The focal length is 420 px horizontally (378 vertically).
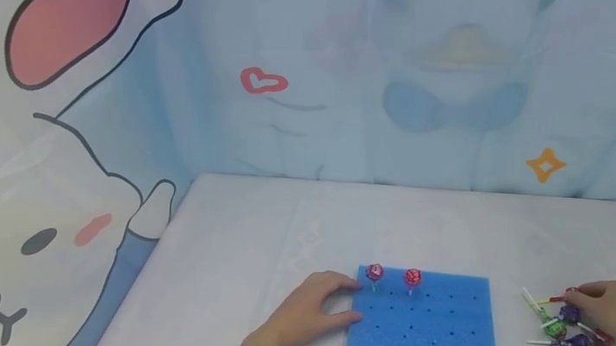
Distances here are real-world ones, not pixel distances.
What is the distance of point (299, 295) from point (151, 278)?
0.861 ft

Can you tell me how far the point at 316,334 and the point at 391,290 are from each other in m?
0.130

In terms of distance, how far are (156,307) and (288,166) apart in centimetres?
33.2

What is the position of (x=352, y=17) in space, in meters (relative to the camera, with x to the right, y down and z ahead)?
(0.056, -0.223, 0.526)

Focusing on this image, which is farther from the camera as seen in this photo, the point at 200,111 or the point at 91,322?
the point at 200,111

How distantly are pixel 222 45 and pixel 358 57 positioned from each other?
0.189 m

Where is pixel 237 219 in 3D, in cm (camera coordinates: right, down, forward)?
(-12.2, 9.0, 78.3)

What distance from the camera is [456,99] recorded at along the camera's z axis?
0.602 m

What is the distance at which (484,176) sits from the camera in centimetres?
74.3

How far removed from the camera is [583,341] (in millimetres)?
536

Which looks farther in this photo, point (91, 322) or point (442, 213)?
point (442, 213)

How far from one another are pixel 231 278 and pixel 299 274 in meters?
0.107

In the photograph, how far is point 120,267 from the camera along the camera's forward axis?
2.243 ft

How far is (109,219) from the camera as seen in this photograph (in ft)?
2.052

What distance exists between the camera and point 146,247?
29.21 inches

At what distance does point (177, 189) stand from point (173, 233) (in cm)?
9.5

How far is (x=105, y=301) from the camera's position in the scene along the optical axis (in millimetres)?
650

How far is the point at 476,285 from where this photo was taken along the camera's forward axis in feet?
2.024

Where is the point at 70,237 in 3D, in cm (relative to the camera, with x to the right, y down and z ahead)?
(-28.9, 8.6, 56.9)

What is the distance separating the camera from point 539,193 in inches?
29.32
